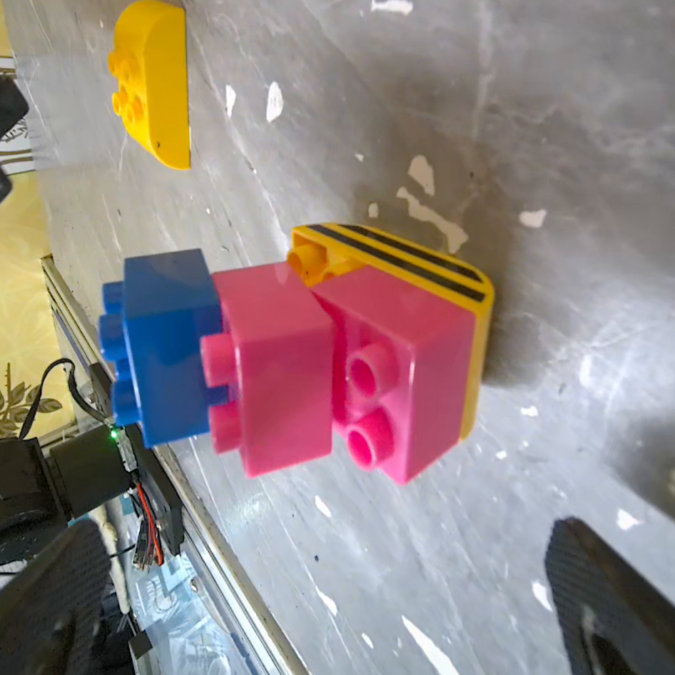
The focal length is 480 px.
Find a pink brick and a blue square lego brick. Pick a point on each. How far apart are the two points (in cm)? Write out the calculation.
Pink brick: pixel (270, 356), depth ≈ 9.3 cm
Blue square lego brick: pixel (161, 306), depth ≈ 9.9 cm
Offset across the image ≈ 2.5 cm
Depth offset = 9.9 − 9.3 = 0.6 cm
Distance = √(offset across the image² + depth offset²) = √(2.5² + 0.6²) = 2.6 cm
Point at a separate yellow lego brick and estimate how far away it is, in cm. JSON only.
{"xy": [147, 62], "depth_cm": 19.8}
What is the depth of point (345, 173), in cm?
14.6
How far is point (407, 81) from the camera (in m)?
0.121
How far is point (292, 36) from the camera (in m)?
0.150
